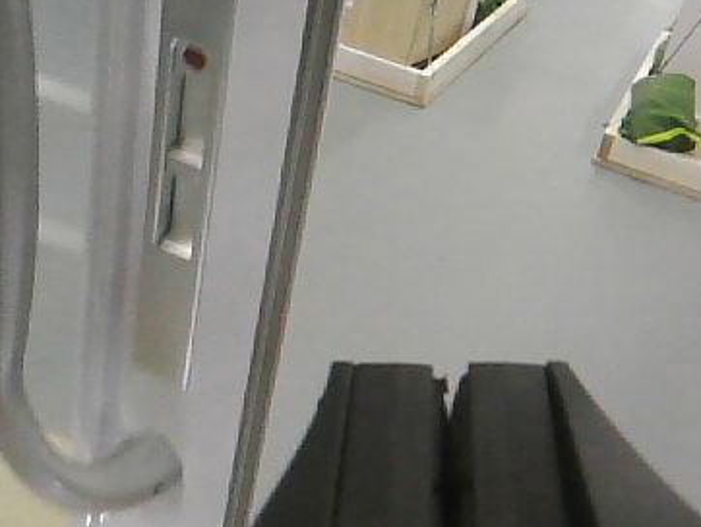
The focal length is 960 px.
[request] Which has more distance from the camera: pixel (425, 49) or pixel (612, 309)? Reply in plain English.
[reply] The more distant is pixel (425, 49).
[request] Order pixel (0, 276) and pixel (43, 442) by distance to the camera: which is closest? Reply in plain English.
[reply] pixel (0, 276)
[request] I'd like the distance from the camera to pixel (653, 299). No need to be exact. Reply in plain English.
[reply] It's 198 cm away.
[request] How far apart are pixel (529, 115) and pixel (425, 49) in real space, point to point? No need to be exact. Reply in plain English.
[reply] That's roughly 35 cm.
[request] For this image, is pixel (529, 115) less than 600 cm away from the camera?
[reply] Yep
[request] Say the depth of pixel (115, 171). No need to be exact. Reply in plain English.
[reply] About 36 cm from the camera.
